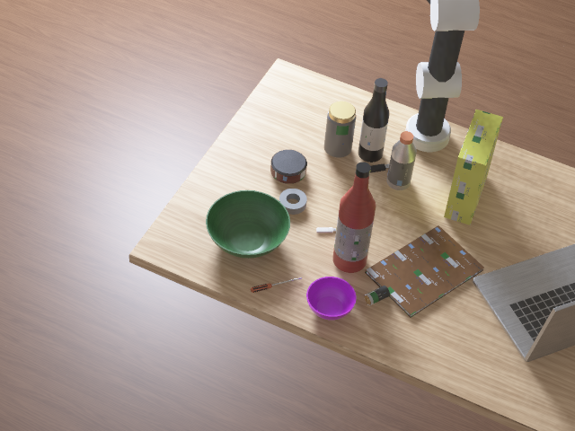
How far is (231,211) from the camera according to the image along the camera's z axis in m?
2.634

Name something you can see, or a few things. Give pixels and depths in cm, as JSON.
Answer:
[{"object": "battery", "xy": [376, 295], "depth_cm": 250.0}]

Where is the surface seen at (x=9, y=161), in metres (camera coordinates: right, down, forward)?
(-0.873, -0.171, 3.666)

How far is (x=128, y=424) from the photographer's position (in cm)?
308.2

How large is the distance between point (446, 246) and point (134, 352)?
103.8cm

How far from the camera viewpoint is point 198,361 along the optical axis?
322.1cm

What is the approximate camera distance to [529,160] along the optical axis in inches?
111.00

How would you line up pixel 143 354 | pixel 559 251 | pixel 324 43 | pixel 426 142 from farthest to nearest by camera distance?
pixel 324 43 → pixel 143 354 → pixel 426 142 → pixel 559 251

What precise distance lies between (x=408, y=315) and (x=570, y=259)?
0.405 meters

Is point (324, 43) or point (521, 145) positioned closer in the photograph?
point (521, 145)

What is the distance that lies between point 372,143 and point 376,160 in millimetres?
64

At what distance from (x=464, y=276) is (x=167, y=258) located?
65.5cm

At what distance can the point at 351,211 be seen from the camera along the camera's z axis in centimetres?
242.2

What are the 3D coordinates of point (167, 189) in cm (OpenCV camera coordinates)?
(-37.2, -7.9, 362.3)

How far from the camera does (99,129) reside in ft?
12.386

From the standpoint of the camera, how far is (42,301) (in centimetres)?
332.5

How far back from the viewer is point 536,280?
256.5 centimetres

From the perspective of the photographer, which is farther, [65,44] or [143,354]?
[65,44]
